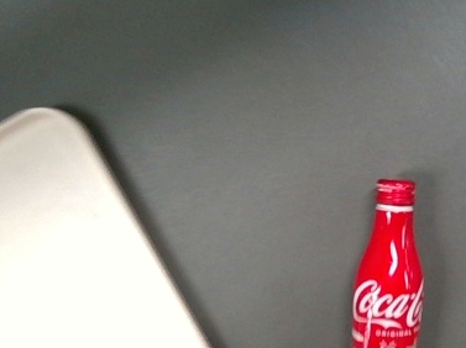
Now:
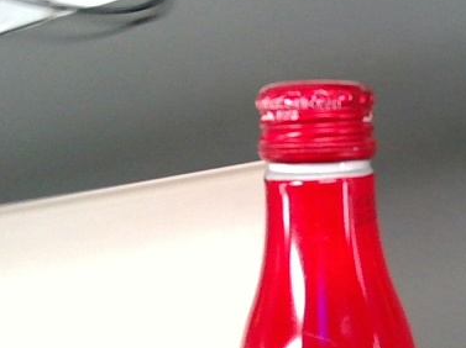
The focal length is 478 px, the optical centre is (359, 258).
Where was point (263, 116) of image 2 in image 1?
moved
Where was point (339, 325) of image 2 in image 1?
moved
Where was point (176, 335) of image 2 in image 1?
[2, 319]
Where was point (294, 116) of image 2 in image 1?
moved
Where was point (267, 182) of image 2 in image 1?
moved
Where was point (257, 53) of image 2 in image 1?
out of view
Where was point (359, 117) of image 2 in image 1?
moved
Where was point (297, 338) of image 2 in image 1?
moved
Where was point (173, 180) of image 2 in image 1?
out of view
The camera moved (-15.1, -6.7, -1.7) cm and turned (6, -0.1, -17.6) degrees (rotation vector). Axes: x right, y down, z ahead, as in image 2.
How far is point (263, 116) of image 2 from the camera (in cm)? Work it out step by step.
Same point in image 1: it moved, so can't triangulate
Depth ≈ 10.5 cm
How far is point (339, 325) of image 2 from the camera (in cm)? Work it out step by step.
Same point in image 1: it moved, so can't triangulate
Depth ≈ 10.3 cm
